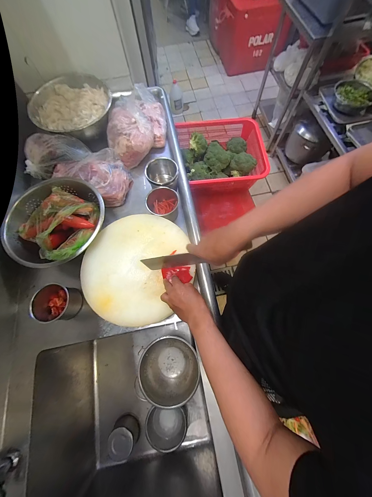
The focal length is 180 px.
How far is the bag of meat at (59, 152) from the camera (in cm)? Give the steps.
Edge pixels: (24, 152), (91, 152)
Physical size: about 27.8 cm
Size in the image = 91 - 24 = 67 px
Depth = focal length * physical size / size in the image = 180 * 27.8 / 67 = 74.7 cm
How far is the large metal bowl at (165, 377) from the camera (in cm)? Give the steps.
Edge pixels: (168, 336), (168, 409)
Physical size: about 32.0 cm
Size in the image = 409 - 336 = 73 px
Depth = focal length * physical size / size in the image = 180 * 32.0 / 73 = 78.9 cm
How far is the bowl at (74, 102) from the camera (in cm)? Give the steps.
Edge pixels: (27, 105), (110, 105)
Physical size: about 37.6 cm
Size in the image = 110 - 27 = 83 px
Depth = focal length * physical size / size in the image = 180 * 37.6 / 83 = 81.5 cm
